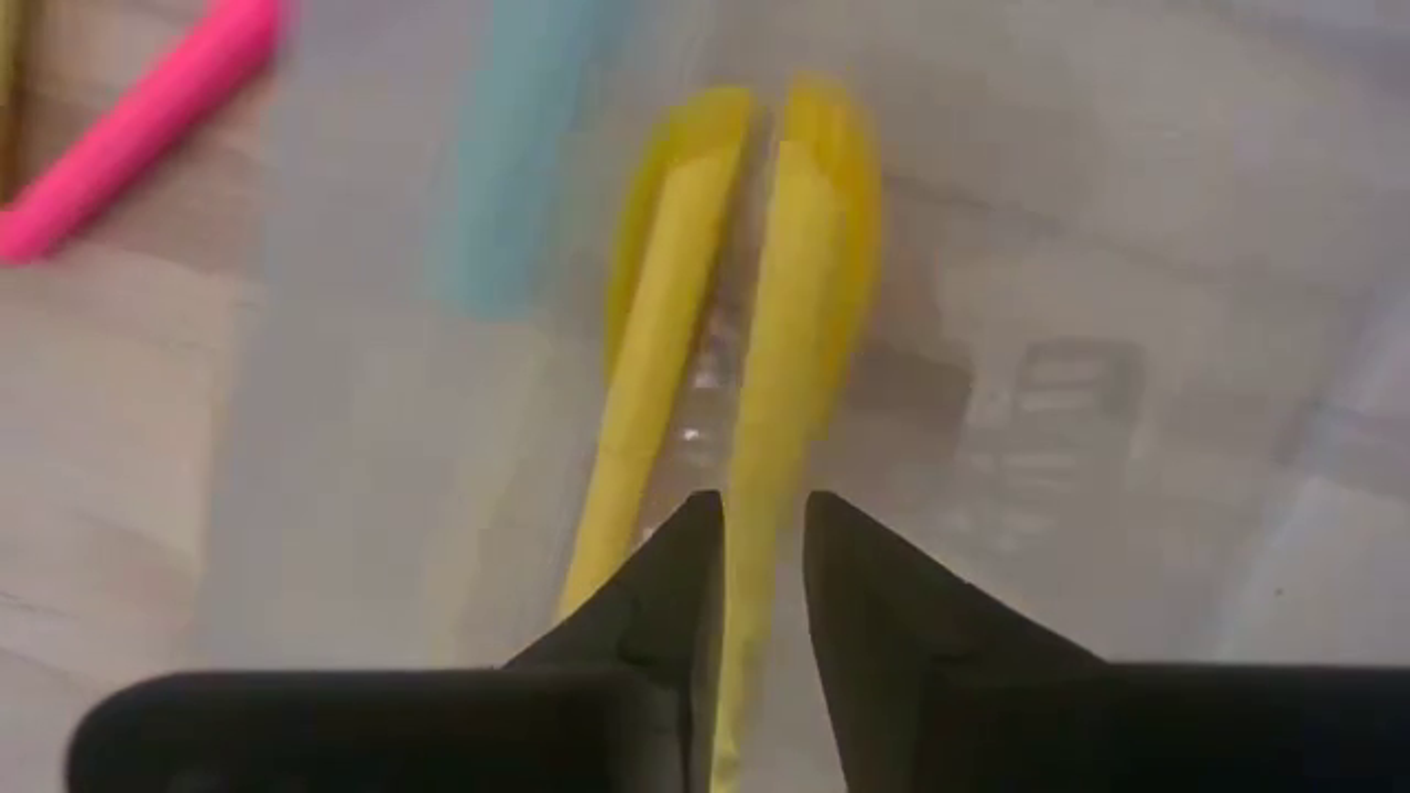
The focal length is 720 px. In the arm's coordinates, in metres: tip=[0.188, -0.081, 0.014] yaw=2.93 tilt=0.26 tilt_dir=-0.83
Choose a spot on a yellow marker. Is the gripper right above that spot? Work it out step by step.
Yellow marker: pixel (758, 397)
Where the gripper would land: (787, 469)
Offset right in the picture ≈ -0.005 m
Offset up in the picture ≈ 0.013 m
Picture right, in the arm's axes = (cos(yaw), sin(yaw)) = (cos(2.93), sin(2.93)) = (-0.978, 0.210)
Picture up, in the arm's axes = (-sin(yaw), cos(yaw)) = (-0.210, -0.978)
Move = offset right × picture right + offset up × picture up = -0.005 × (-0.978, 0.210) + 0.013 × (-0.210, -0.978) = (0.002, -0.014) m
New position = tip + move = (0.188, -0.081) + (0.002, -0.014) = (0.190, -0.095) m
Length of the move = √(0.002² + (-0.014)²) = 0.014 m
Lined up (within 0.02 m)? 0.014 < 0.02, so yes
